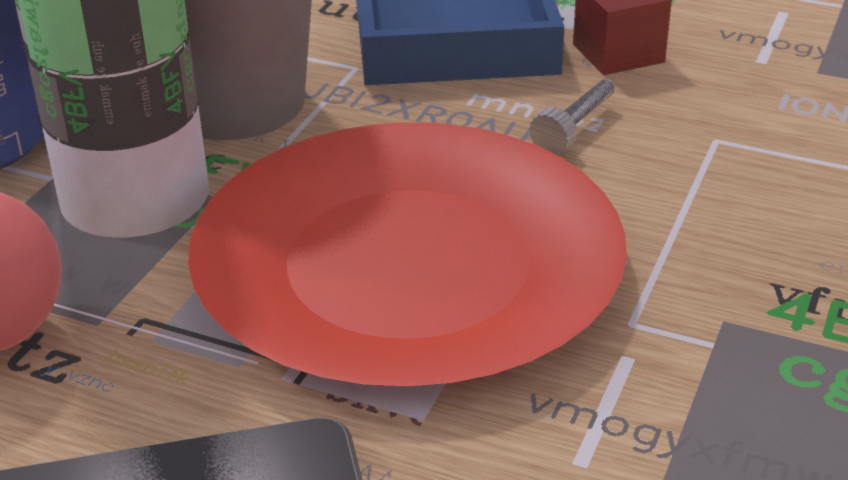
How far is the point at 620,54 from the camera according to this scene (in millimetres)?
611

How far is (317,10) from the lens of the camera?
2.200 feet

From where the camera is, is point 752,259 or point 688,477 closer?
point 688,477

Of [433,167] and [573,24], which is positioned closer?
[433,167]

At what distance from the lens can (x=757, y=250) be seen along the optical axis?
0.507m

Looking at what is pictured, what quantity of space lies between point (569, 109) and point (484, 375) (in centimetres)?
17.2

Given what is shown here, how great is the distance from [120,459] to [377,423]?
0.082 m

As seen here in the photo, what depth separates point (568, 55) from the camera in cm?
63.0

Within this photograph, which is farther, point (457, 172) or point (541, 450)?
point (457, 172)

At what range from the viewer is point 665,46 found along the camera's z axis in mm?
618

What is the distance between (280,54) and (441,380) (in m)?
0.188

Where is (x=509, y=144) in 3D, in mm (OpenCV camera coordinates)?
(35, -39, 543)

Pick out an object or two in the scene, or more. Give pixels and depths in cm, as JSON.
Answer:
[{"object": "bolt", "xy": [561, 124], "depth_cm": 54.9}]

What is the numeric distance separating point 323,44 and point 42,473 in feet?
0.966

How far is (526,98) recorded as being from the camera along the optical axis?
0.599m

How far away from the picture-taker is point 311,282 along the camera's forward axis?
0.488 m

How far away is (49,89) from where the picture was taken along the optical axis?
486 millimetres

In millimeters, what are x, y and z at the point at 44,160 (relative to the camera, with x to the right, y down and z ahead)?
(-160, -34, 563)
